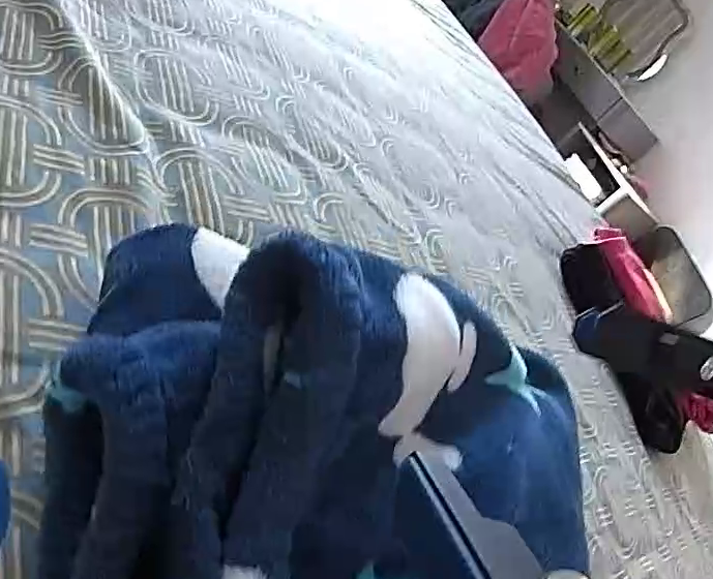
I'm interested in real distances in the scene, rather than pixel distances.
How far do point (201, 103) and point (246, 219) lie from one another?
0.101 metres

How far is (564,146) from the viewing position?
2.399 m

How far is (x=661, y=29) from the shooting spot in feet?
7.696

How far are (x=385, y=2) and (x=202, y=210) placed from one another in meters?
0.763

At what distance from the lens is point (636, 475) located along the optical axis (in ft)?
1.950

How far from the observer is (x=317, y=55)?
1.997ft

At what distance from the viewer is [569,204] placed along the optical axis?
1.000 metres

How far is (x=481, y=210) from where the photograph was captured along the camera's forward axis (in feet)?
2.177

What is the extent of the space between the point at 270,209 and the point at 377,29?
53.4 cm

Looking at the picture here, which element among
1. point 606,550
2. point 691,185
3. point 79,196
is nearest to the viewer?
point 79,196

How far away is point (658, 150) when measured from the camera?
102.03 inches

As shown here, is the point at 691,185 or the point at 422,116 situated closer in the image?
the point at 422,116

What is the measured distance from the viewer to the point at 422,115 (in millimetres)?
722

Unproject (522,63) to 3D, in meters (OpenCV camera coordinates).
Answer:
(0.624, -0.795, 2.163)

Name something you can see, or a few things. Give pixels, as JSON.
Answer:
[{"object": "folded fleece pants", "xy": [309, 524]}]

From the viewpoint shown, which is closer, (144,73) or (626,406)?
(144,73)

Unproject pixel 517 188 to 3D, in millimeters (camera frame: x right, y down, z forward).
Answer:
(216, -130, 821)

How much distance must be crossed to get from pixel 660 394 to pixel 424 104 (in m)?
0.433
